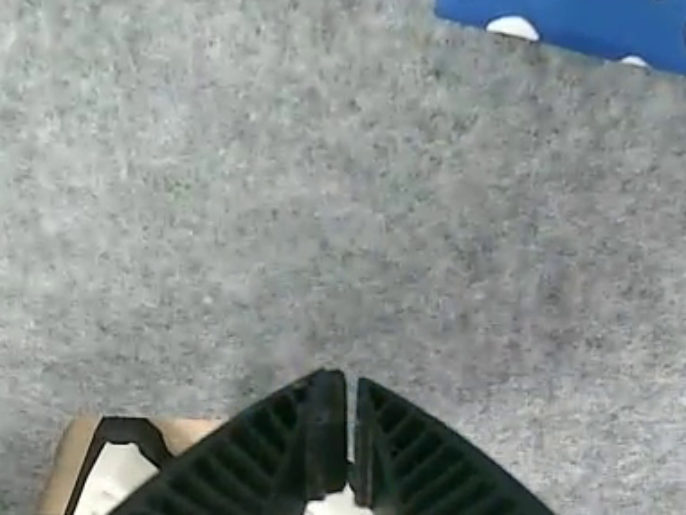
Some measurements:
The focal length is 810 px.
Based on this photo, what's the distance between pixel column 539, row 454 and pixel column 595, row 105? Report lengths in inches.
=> 4.2 in
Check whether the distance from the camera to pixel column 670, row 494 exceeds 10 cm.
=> yes
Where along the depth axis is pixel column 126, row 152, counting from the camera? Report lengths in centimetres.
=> 19.6 cm
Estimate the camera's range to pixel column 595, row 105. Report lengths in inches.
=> 6.7 in
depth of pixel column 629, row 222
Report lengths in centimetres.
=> 18.4 cm
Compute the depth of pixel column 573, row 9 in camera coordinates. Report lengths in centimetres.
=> 14.1 cm
